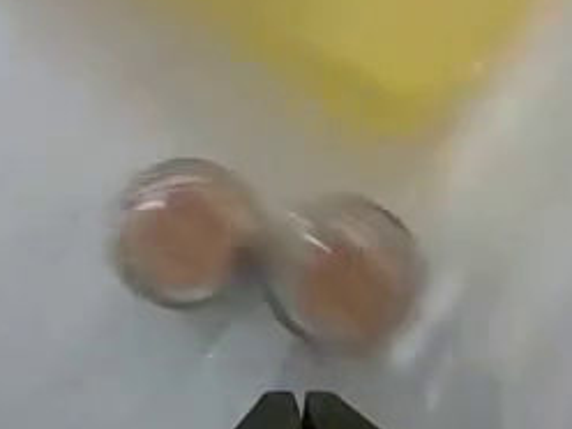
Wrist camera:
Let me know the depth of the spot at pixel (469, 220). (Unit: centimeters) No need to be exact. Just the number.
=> 24
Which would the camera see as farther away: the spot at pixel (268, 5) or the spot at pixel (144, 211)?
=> spot at pixel (268, 5)
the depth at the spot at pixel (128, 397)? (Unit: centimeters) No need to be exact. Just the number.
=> 24
